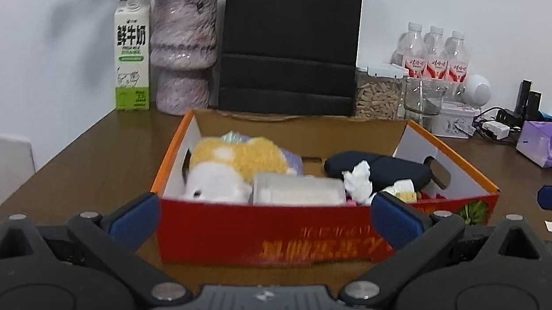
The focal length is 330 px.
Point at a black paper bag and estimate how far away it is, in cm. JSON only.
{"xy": [291, 38], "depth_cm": 60.7}
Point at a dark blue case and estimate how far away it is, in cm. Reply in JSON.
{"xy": [380, 169], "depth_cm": 38.5}
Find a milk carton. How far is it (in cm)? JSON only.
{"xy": [132, 60], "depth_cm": 62.8}
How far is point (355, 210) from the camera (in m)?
0.250
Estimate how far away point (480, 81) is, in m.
0.680
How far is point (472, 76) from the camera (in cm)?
70.1
